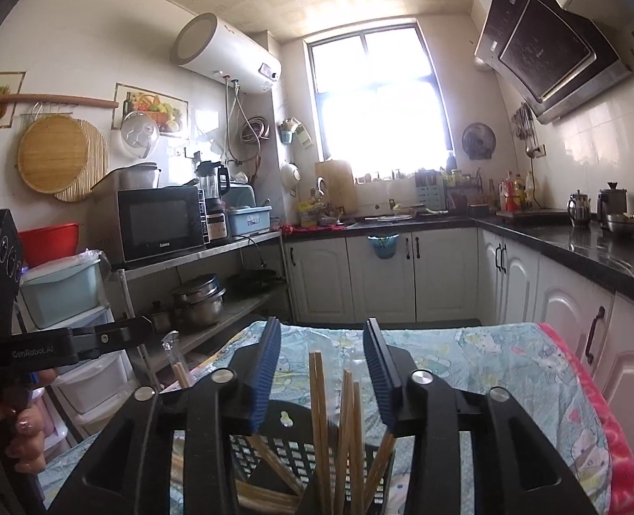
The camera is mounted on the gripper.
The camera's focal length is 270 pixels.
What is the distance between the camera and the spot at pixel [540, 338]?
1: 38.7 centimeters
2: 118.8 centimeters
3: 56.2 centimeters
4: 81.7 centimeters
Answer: 1
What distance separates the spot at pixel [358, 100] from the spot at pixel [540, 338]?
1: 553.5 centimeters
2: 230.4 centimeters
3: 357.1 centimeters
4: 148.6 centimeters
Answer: 2
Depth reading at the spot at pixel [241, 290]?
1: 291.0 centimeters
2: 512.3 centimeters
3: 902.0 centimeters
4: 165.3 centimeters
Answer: 4
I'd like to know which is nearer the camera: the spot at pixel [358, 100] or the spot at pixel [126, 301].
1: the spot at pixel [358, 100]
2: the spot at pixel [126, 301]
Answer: 2
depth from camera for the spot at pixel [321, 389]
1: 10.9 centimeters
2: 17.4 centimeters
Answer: 2
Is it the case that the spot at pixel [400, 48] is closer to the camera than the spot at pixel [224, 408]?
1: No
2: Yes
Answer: 1
